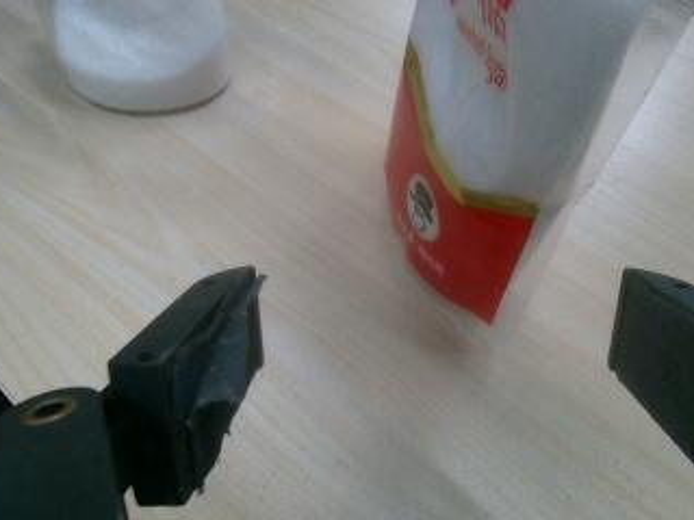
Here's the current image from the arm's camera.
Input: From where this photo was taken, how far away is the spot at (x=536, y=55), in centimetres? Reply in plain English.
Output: It's roughly 9.8 centimetres from the lens.
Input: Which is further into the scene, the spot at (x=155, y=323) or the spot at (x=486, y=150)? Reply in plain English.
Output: The spot at (x=486, y=150) is farther.
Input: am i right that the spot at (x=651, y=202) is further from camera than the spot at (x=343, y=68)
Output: no
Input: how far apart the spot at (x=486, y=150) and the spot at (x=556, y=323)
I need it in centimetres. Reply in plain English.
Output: About 8.9 centimetres, straight-line.
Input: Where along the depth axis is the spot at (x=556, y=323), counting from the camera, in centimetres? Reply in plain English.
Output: Close to 17.7 centimetres.
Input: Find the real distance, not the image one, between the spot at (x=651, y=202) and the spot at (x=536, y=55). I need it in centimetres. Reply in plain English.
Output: About 17.7 centimetres apart.
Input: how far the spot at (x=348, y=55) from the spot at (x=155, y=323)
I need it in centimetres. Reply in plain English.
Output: That's roughly 26.0 centimetres.
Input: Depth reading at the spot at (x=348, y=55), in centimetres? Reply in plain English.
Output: Looks like 29.4 centimetres.
